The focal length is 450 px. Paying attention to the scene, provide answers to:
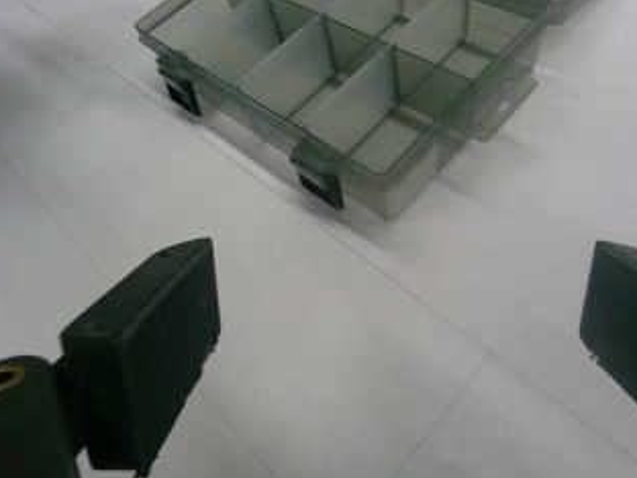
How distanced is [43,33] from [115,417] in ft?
1.330

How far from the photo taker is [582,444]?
0.497 feet

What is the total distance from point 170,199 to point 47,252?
74 millimetres

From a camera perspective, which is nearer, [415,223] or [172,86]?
[415,223]

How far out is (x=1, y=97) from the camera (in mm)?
345

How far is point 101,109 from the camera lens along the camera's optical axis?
31.0 cm

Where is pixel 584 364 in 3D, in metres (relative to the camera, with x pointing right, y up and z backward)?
(0.104, -0.049, -0.163)

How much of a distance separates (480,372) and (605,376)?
46 mm

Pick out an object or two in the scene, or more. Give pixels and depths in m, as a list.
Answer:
- latch (321, 184): 0.204 m
- box (356, 88): 0.210 m

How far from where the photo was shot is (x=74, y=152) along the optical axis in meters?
0.296

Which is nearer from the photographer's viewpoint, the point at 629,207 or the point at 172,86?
the point at 629,207

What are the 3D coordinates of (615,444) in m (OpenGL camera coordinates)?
(0.107, -0.074, -0.149)

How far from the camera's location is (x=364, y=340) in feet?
0.625

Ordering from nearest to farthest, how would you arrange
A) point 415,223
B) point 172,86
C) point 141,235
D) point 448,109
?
1. point 448,109
2. point 415,223
3. point 141,235
4. point 172,86

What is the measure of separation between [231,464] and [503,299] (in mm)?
131

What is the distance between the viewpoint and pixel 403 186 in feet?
0.631

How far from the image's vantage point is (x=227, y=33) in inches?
10.21

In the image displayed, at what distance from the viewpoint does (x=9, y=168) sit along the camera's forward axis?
0.995ft
